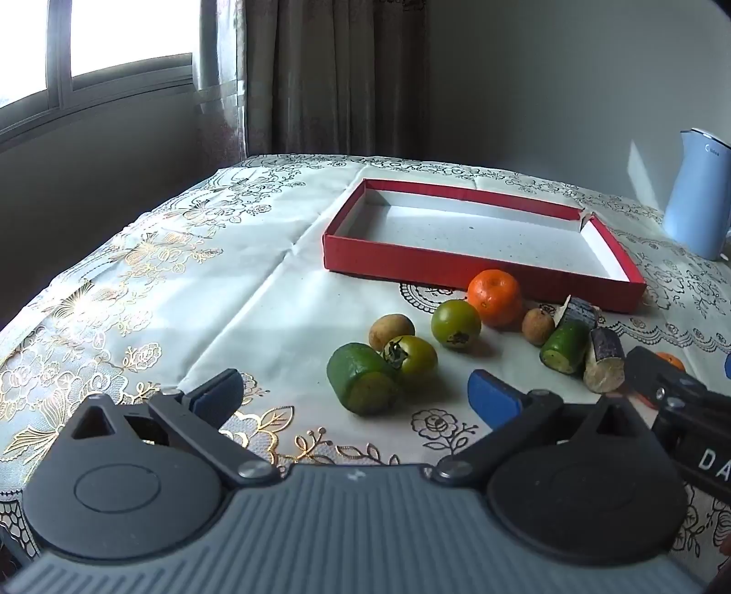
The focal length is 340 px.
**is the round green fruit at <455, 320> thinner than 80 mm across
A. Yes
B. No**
A

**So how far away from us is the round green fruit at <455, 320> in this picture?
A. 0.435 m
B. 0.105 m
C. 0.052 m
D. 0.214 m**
D

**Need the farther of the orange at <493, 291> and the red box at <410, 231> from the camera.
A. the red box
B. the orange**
A

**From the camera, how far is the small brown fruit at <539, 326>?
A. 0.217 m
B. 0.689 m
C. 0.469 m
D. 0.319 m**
A

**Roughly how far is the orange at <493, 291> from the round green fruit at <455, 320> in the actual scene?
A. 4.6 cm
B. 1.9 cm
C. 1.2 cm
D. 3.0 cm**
A

